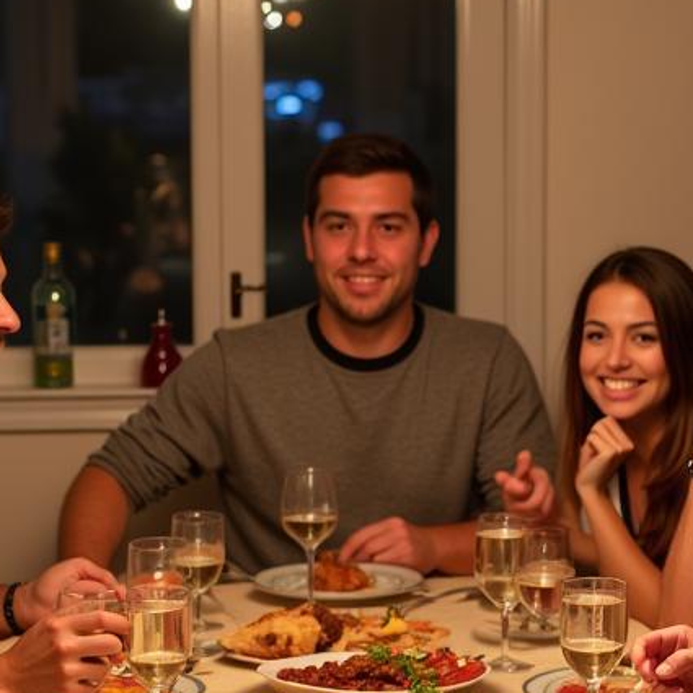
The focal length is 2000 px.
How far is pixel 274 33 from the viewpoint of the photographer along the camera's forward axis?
4634 millimetres

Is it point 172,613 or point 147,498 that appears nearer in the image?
point 172,613

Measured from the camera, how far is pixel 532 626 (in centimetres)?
291

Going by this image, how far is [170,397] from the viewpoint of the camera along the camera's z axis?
3902 millimetres

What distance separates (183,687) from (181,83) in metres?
2.38

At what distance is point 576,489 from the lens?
11.4 ft

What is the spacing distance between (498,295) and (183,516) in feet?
6.72

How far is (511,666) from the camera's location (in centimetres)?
265

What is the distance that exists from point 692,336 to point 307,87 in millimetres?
1453

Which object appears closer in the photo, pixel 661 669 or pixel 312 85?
pixel 661 669

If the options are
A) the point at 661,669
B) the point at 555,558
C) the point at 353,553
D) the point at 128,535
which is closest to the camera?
the point at 661,669

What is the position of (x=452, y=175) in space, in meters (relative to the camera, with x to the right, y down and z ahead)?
(0.24, -0.39, 4.64)

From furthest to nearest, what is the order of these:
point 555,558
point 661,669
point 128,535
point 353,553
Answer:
1. point 128,535
2. point 353,553
3. point 555,558
4. point 661,669

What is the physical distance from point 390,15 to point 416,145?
0.30 metres

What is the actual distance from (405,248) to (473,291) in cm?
78

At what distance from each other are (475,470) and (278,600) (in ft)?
2.87

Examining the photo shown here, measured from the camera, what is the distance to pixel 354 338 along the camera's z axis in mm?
3910

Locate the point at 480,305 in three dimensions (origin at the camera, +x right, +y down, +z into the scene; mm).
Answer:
(307, -93, 4613)

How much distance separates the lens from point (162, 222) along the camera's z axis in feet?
15.3

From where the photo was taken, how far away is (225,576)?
3.50m

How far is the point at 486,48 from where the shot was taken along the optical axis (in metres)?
4.59

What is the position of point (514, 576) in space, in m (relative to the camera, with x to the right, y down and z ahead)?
(0.22, 0.30, 2.57)

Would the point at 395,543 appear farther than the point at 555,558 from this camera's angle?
Yes
